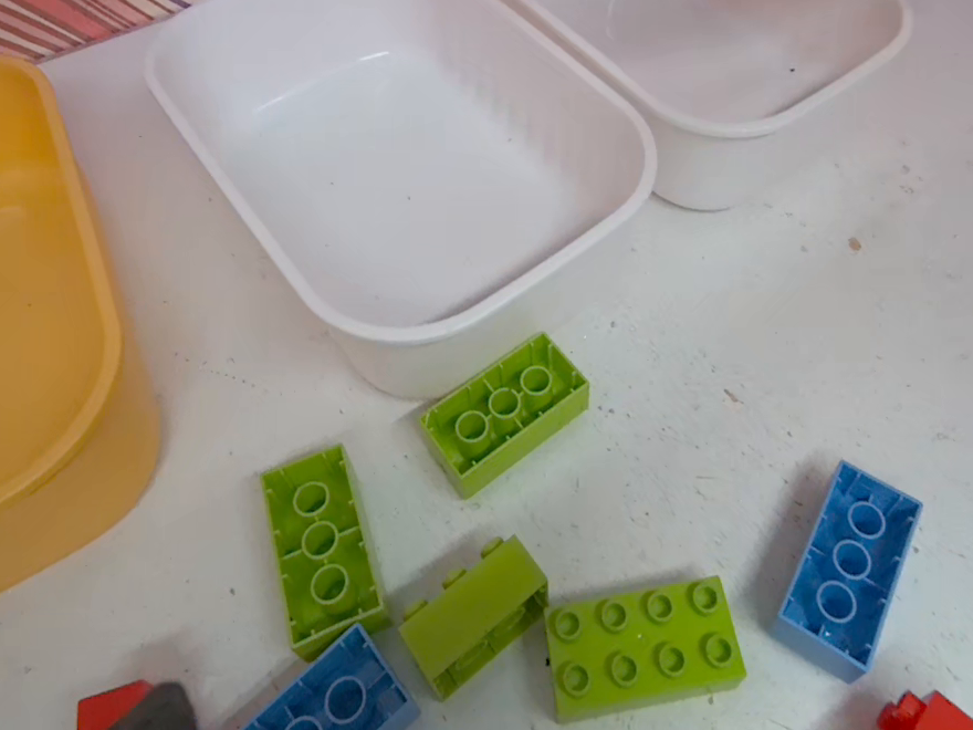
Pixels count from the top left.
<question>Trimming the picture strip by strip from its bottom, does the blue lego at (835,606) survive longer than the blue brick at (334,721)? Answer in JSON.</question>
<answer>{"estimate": "yes"}</answer>
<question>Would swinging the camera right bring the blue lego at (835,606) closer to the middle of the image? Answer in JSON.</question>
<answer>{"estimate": "yes"}</answer>
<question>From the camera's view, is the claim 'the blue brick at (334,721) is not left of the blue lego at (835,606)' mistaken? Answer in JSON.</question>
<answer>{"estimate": "yes"}</answer>
